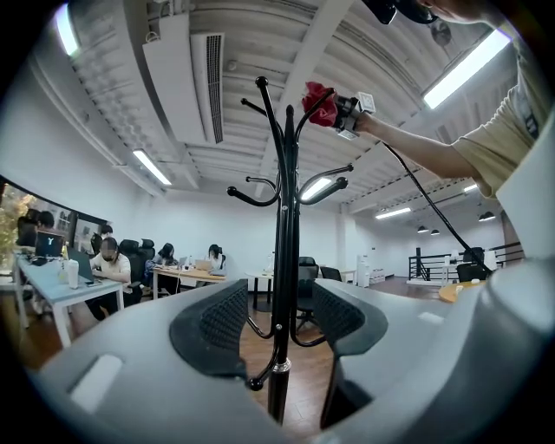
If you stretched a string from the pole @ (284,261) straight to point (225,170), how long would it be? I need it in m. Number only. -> 3.17
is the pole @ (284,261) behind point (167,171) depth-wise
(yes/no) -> no
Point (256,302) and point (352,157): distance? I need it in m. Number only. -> 3.44
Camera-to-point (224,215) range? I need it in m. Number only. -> 3.20
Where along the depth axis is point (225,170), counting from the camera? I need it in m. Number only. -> 2.86
